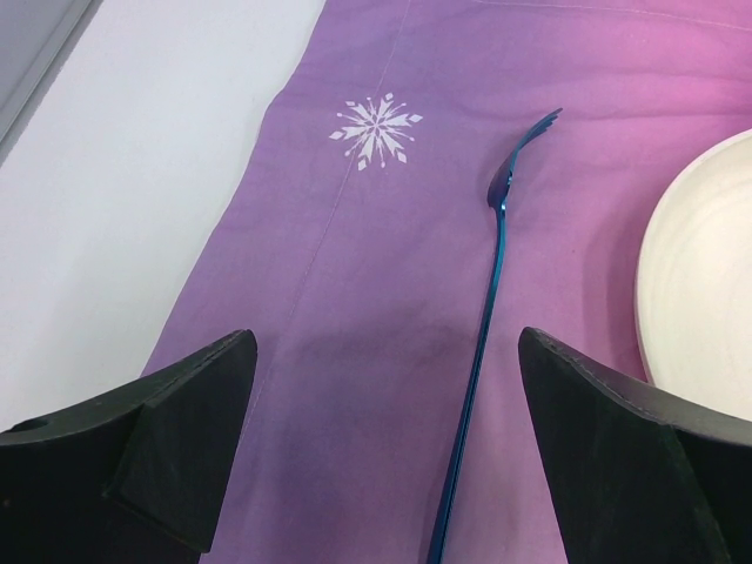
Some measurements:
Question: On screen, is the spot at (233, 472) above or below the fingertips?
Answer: In the image, the spot at (233, 472) is below the fingertips.

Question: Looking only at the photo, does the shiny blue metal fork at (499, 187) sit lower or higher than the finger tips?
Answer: The shiny blue metal fork at (499, 187) is higher in the photo.

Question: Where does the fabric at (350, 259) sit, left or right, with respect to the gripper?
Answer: Left for the fabric at (350, 259).

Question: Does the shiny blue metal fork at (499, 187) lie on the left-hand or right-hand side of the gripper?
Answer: Right for the shiny blue metal fork at (499, 187).

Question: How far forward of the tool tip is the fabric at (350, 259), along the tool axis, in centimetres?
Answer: About 5.5cm along the axis.

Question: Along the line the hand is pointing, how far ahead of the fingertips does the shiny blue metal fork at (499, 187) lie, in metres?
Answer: Looks like 0.088m.

